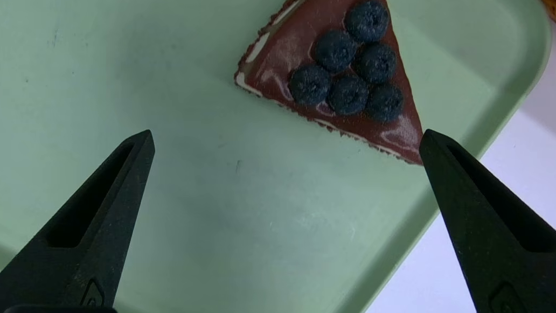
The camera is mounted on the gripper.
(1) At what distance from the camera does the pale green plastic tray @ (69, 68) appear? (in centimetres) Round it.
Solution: About 17 centimetres from the camera.
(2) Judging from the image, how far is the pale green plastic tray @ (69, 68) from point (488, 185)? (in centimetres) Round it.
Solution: My estimate is 18 centimetres.
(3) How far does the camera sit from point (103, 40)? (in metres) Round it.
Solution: The depth is 0.17 metres.
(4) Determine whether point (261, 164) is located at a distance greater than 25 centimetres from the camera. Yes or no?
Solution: no
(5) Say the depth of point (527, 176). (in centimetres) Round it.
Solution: I'd say 22 centimetres.
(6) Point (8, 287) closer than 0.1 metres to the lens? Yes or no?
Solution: yes
